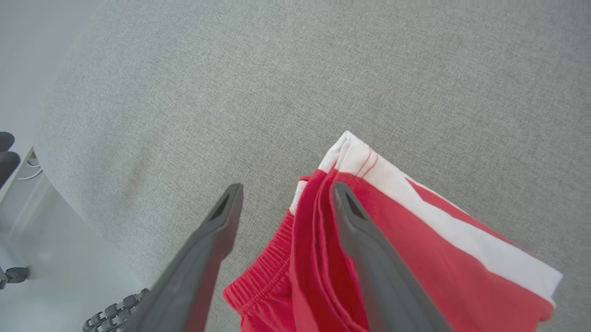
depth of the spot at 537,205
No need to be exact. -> 0.14 meters
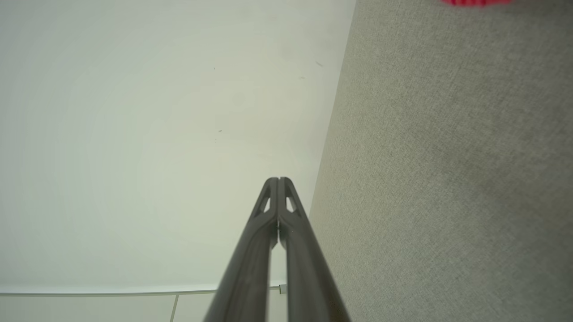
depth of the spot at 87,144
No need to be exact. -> 0.54 meters
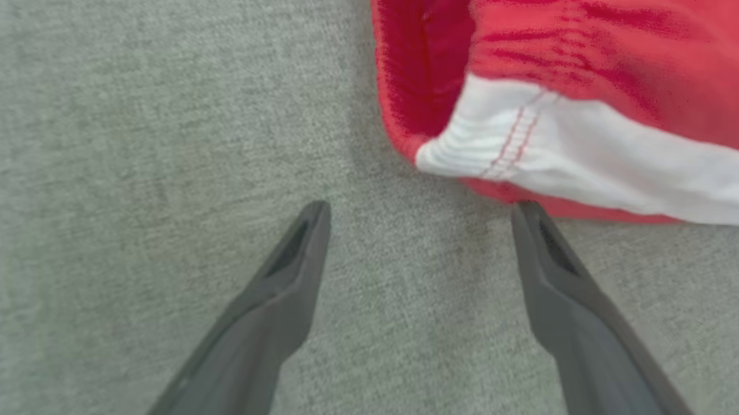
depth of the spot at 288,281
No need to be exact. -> 0.08 meters
